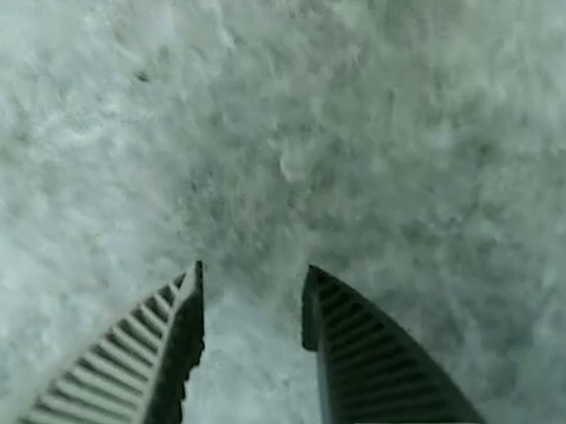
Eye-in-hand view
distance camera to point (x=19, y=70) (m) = 0.119
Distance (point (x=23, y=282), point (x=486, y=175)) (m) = 0.100
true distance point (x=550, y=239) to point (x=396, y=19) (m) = 0.055
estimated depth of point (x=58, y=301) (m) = 0.123
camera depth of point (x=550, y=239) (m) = 0.122
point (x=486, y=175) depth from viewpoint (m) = 0.121
